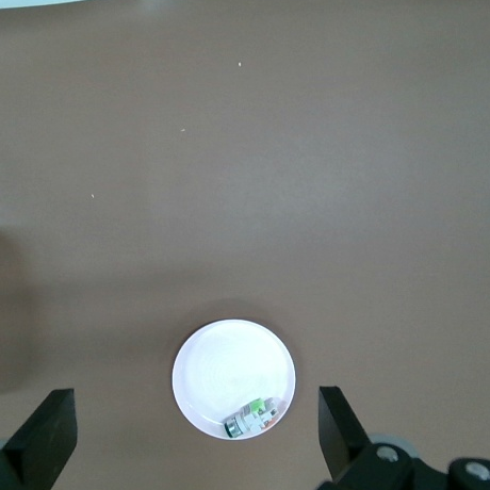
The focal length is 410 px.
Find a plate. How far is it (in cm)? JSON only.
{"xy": [232, 363], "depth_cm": 62.2}
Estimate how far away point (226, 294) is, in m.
0.625
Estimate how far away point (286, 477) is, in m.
0.639
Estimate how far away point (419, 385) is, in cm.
63.0
